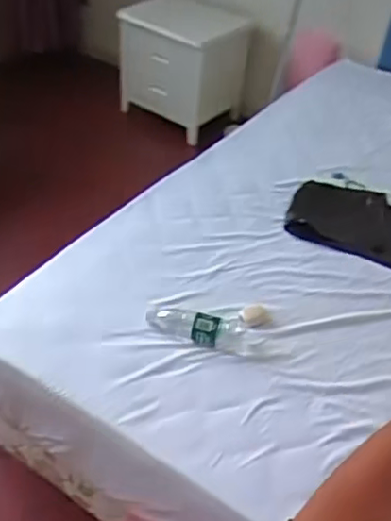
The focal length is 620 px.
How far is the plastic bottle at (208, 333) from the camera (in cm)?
123.8
